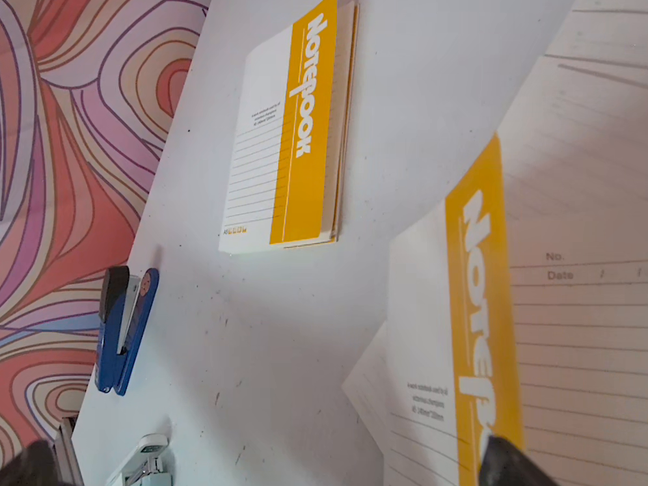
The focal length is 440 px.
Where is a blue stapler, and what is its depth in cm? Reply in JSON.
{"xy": [124, 293], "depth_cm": 54.1}
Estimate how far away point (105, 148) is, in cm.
67.9
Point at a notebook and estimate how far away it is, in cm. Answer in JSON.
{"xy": [280, 211], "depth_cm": 37.4}
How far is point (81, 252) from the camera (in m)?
0.68
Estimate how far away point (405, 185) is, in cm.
29.7
